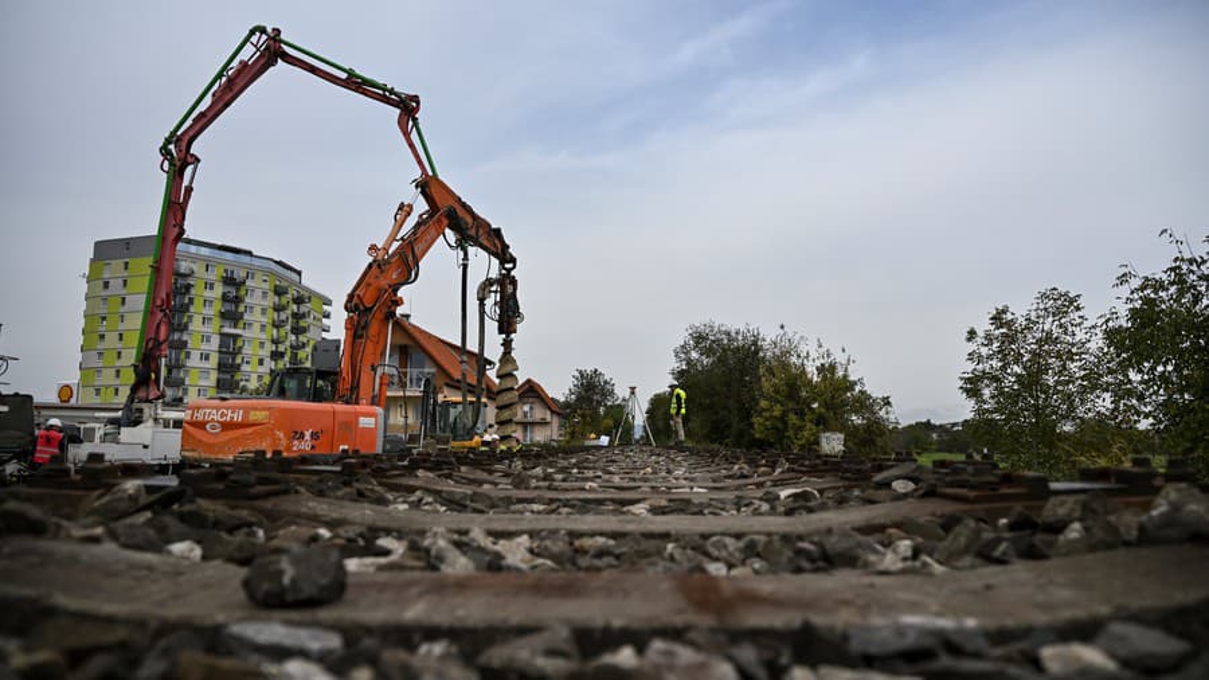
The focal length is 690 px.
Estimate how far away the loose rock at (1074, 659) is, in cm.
138.9
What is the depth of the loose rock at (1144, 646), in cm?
139.0
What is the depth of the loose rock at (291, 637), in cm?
150.5
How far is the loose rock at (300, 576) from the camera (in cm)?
169.3
